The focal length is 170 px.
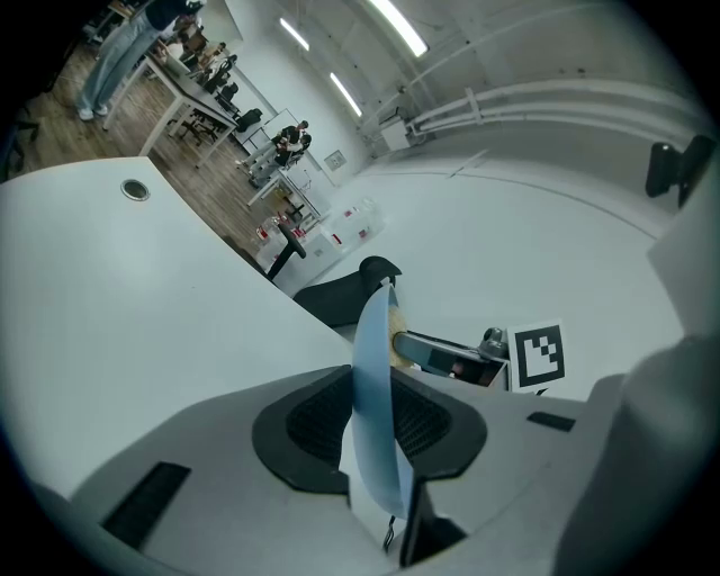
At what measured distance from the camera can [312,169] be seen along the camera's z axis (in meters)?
4.36

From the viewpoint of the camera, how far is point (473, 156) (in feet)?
4.54

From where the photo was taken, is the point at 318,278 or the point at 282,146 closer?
the point at 318,278

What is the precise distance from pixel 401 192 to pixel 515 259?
1492mm

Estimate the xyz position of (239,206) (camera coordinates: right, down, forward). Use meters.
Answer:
(-1.774, -1.124, 1.949)

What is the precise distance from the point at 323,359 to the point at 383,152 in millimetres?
5438

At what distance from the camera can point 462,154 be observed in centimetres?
158.3

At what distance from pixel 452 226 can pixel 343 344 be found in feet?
2.91

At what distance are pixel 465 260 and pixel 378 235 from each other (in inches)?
30.61

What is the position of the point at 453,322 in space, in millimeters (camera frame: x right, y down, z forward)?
(332, 136, 589)

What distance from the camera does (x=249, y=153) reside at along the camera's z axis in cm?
340.7

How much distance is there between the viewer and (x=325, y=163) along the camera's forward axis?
172.80 inches

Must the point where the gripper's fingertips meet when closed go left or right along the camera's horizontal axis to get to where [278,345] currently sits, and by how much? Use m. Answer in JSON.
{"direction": "left", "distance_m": 0.188}

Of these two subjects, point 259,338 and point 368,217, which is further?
point 368,217

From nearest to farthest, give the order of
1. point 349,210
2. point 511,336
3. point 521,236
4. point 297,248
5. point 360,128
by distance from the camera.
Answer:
point 511,336 < point 521,236 < point 297,248 < point 349,210 < point 360,128

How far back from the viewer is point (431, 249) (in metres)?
0.91

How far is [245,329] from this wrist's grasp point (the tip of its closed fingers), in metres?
0.28

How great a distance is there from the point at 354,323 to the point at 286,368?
0.31 meters

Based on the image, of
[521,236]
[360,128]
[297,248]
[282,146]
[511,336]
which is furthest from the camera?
[360,128]

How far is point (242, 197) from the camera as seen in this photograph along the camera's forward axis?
2165 millimetres

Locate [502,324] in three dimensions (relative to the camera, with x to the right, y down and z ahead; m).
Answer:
(0.464, 0.131, 0.479)

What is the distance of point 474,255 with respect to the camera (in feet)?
2.35

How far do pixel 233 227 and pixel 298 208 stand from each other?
9.167 feet

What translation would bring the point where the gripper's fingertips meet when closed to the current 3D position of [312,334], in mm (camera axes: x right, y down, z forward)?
(-157, 83, 347)

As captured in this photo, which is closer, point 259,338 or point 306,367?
point 259,338

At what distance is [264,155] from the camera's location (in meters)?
2.81

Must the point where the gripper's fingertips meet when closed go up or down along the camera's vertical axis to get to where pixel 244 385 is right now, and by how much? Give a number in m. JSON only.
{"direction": "down", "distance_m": 0.098}
